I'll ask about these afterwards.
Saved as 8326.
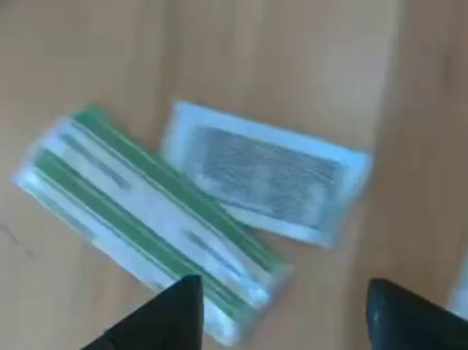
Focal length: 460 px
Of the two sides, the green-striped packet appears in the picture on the left.
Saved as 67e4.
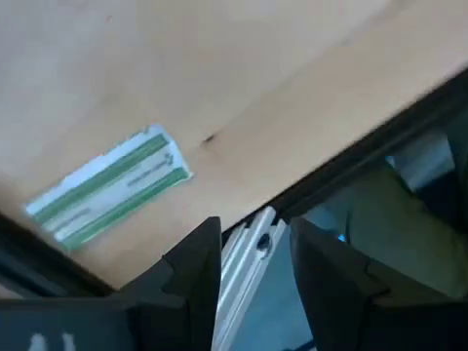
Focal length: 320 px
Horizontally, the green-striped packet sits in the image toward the left.
